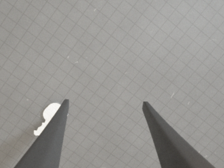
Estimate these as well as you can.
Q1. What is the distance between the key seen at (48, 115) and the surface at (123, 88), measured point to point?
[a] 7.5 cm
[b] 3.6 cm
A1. [a]

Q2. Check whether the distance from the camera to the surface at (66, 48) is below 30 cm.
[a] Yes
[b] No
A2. [a]

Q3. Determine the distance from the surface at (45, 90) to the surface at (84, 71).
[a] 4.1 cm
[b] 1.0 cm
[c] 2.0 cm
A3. [a]

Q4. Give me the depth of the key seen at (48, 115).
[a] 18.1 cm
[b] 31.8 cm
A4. [a]

